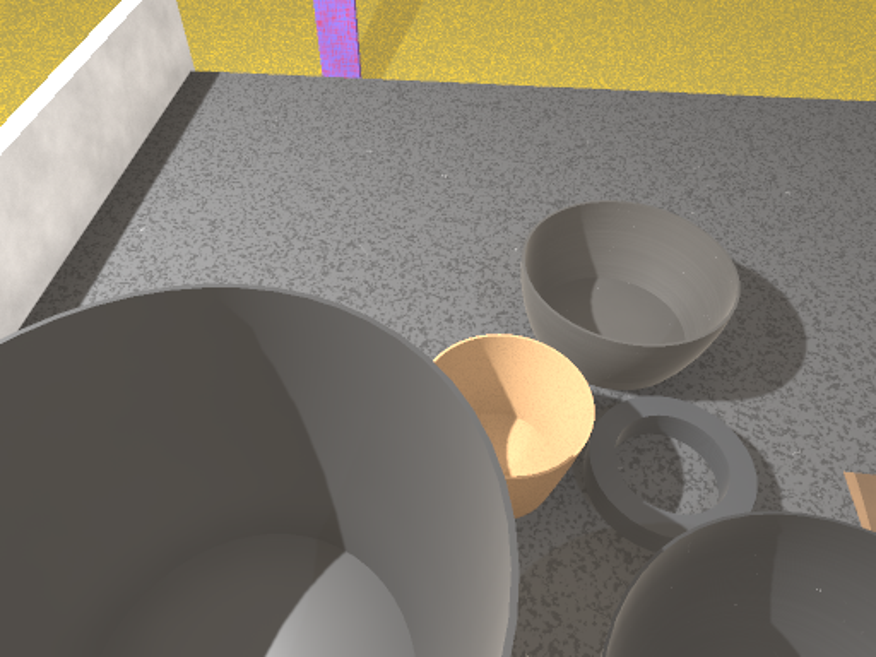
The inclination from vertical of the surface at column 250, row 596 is 90°.
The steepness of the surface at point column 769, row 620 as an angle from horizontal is 55°.
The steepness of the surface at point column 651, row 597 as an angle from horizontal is 70°.
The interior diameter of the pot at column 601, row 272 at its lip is 15.9 centimetres.
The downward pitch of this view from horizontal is 48°.
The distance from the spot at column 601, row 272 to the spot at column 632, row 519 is 24.9 centimetres.
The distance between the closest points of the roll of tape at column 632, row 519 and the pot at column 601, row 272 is 1.3 centimetres.
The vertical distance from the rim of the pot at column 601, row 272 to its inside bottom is 7.1 centimetres.
